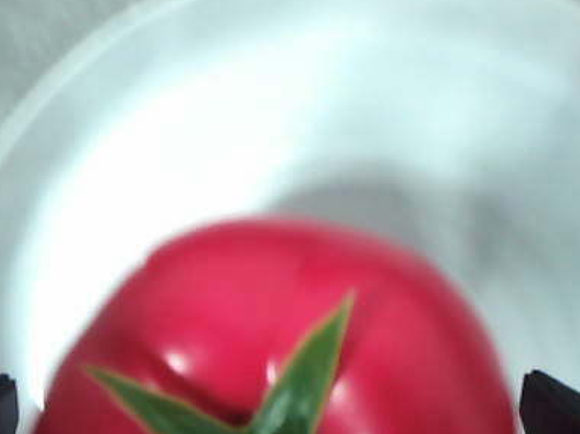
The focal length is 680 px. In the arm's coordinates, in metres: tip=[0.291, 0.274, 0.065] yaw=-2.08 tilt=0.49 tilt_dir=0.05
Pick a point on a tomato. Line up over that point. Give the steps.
Tomato: pixel (267, 380)
Spot straight below the gripper: (274, 394)
Offset right in the image ~ 0.005 m
Offset up in the image ~ 0.006 m
Image right, in the arm's axes = (cos(yaw), sin(yaw)) = (cos(-2.08), sin(-2.08)) = (-0.487, -0.873)
Image up, in the arm's axes = (-sin(yaw), cos(yaw)) = (0.873, -0.487)
Move = offset right * image right + offset up * image up = 0.005 * (-0.487, -0.873) + 0.006 * (0.873, -0.487) = (0.003, -0.007) m
Goal = tip + move = (0.291, 0.274) + (0.003, -0.007) = (0.294, 0.267) m
Distance to move = sqrt(0.003**2 + (-0.007)**2) = 0.008 m
Lined up to begin with (within 0.02 m)? 0.008 < 0.02, so yes
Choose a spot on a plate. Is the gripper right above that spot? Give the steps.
Plate: pixel (228, 111)
Spot straight below the gripper: (274, 394)
Offset right in the image ~ -0.020 m
Offset up in the image ~ 0.058 m
Image right, in the arm's axes = (cos(yaw), sin(yaw)) = (cos(-2.08), sin(-2.08)) = (-0.487, -0.873)
Image up, in the arm's axes = (-sin(yaw), cos(yaw)) = (0.873, -0.487)
Move = offset right * image right + offset up * image up = -0.020 * (-0.487, -0.873) + 0.058 * (0.873, -0.487) = (0.060, -0.011) m
Goal = tip + move = (0.291, 0.274) + (0.060, -0.011) = (0.351, 0.263) m
Distance to move = sqrt(0.060**2 + (-0.011)**2) = 0.061 m
Lined up (within 0.02 m)? 0.061 >= 0.02, so no
